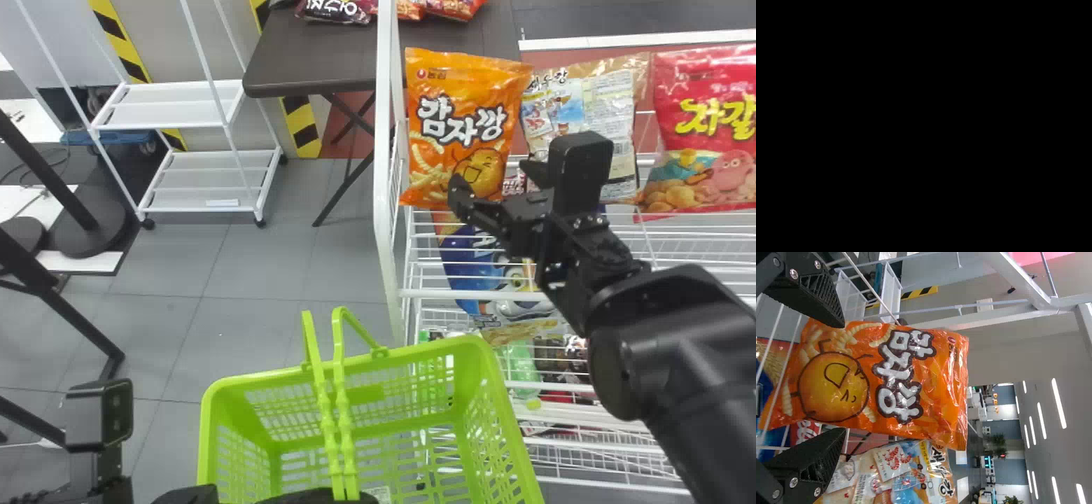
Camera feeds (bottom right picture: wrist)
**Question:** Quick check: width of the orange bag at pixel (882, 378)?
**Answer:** Approximately 13.7 cm.

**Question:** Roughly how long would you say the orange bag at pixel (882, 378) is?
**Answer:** It's about 20.9 cm long.

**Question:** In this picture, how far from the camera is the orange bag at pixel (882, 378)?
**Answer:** It's roughly 23.2 cm from the lens.

